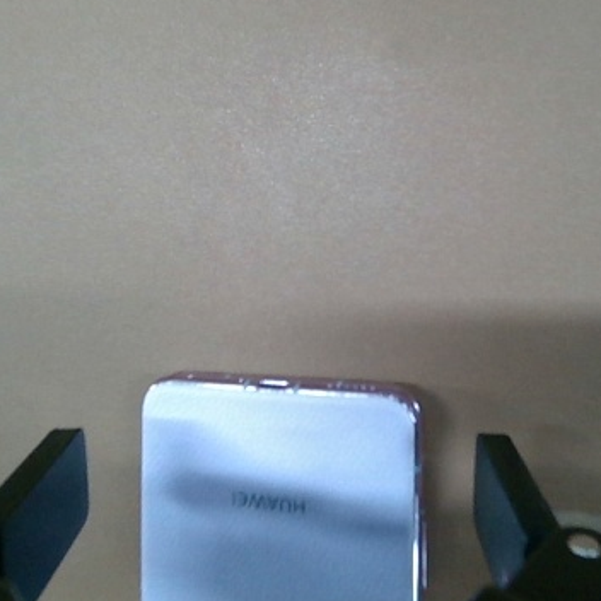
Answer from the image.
left/right + up/down from the gripper axis to the phone seen at (282,504)
A: 0 centimeters to the left, 2 centimeters down
B: 0 centimeters to the left, 2 centimeters up
A

The phone seen at (282,504): still ahead of the fingertips after they advance 2.8 centimeters in the direction they face?
A: Yes
B: No
B

